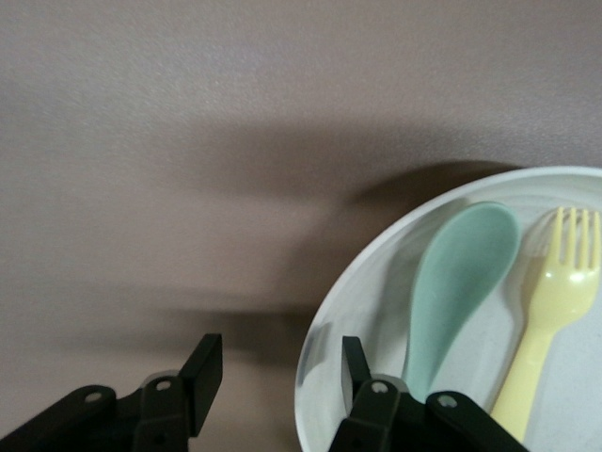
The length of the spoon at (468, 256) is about 0.07 m.
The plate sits 0.17 m from the camera.
